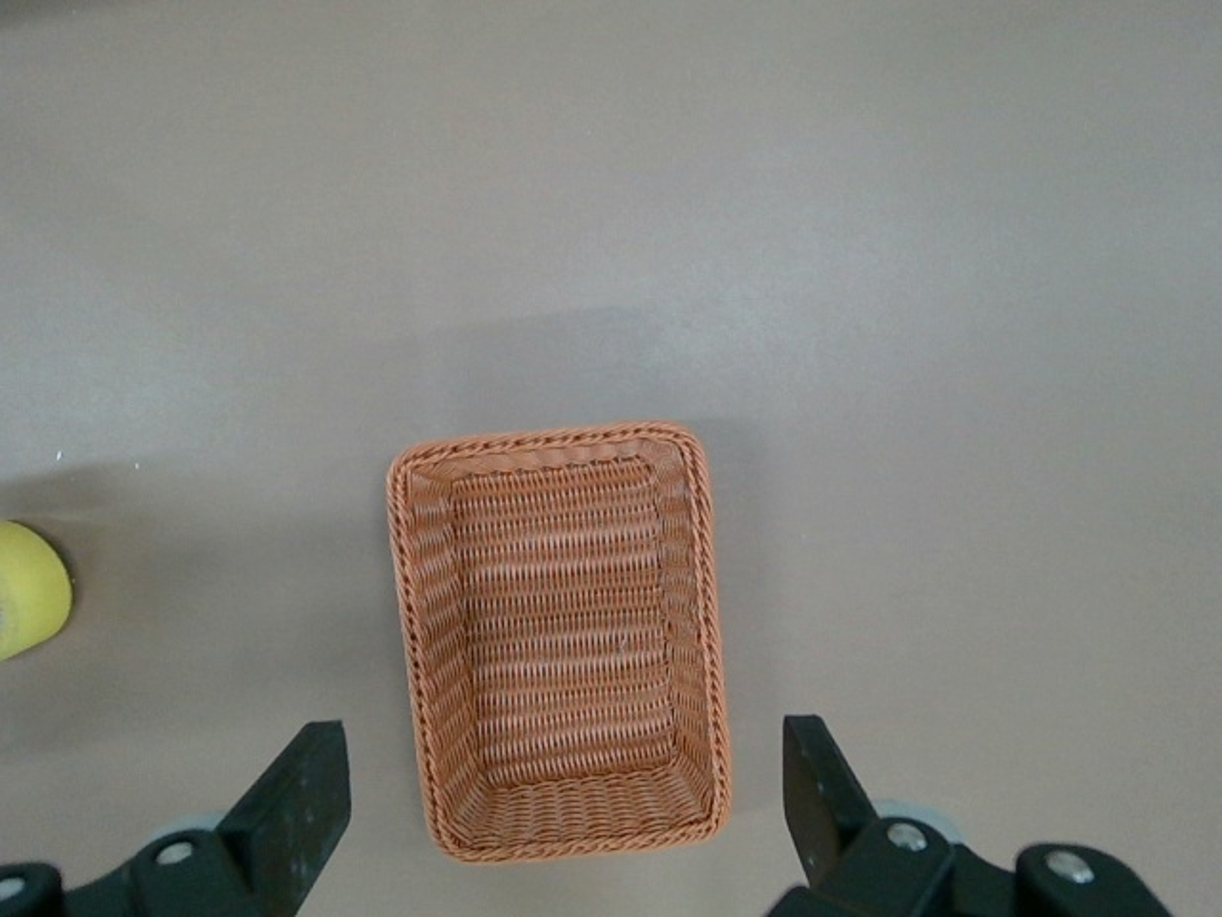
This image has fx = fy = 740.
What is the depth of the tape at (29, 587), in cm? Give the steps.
Actual span ≈ 9.0 cm
Edge pixels: (37, 533), (37, 644)
Span in the image = 644 − 533 = 111 px
Distance = focal length × actual span ÷ span in the image = 740 × 9.0 ÷ 111 = 60.0 cm
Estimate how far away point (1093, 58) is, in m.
0.58
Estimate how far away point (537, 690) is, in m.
0.62
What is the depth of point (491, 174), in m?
0.59
